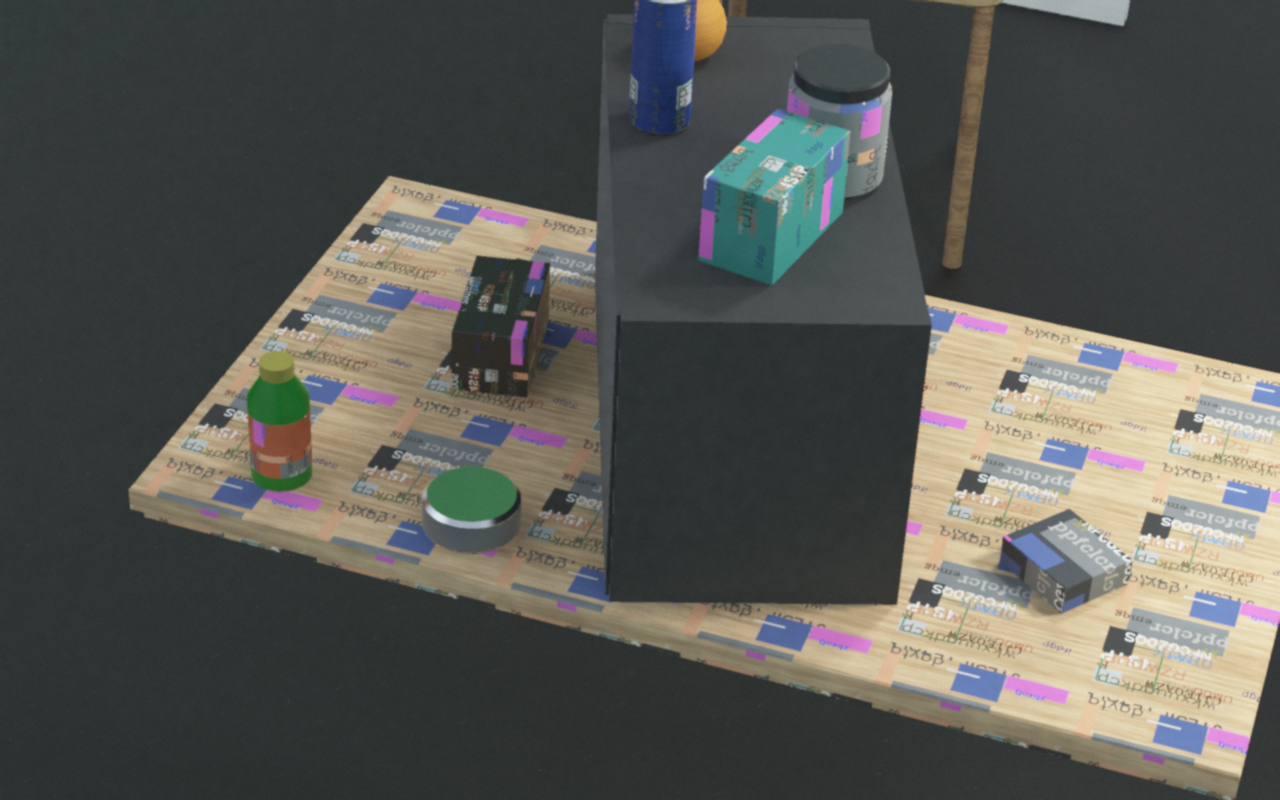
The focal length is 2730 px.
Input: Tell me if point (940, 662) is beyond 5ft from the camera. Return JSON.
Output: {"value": true}
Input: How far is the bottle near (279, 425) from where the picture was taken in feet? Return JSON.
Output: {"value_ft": 8}
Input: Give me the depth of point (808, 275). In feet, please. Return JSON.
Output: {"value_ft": 7}
